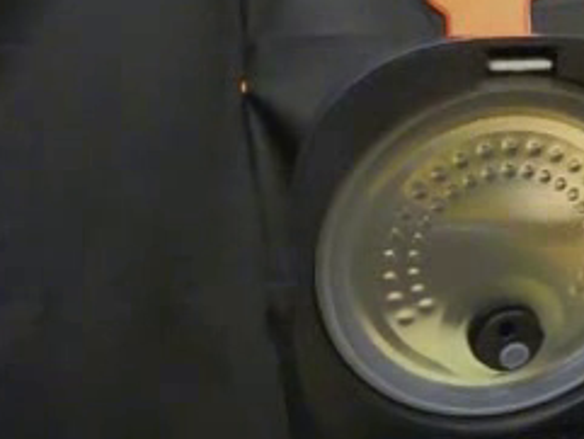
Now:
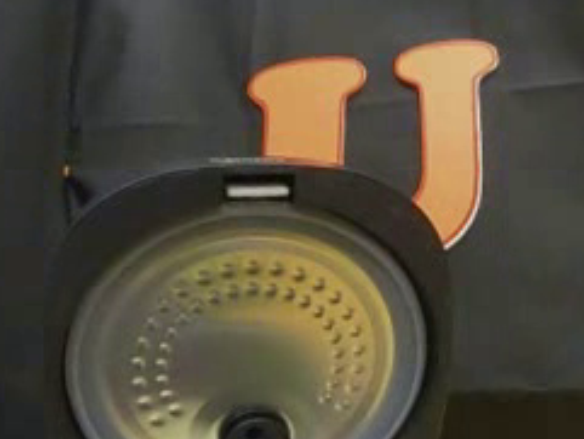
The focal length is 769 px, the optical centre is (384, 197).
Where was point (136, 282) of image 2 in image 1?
[391, 168]
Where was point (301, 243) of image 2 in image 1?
[560, 120]
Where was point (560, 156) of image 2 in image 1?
out of view
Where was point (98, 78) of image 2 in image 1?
out of view
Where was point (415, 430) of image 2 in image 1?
out of view
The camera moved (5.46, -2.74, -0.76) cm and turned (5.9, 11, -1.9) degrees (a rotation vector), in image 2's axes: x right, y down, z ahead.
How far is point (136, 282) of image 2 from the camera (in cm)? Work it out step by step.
Match in image 1: (391, 168)
Lens distortion: too large to triangulate
Depth by eye ≈ 35.0 cm
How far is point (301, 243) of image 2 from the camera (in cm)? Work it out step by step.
Match in image 1: (560, 120)
Lens distortion: too large to triangulate
Depth by eye ≈ 37.0 cm
